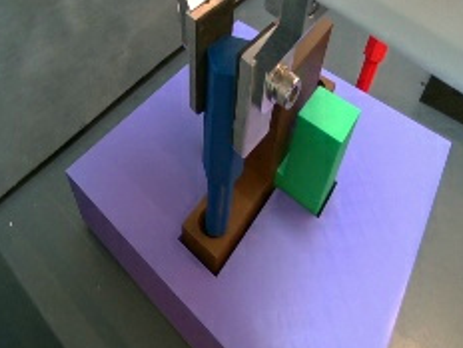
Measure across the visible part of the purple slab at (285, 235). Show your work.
Real size ≈ 24.2 cm
Endpoints: (179, 329), (414, 124)
Size in the image = sqrt((414 - 179)^2 + (329 - 124)^2) = 312 px
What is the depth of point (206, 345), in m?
0.200
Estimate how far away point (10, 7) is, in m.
0.298
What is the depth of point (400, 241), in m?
0.216
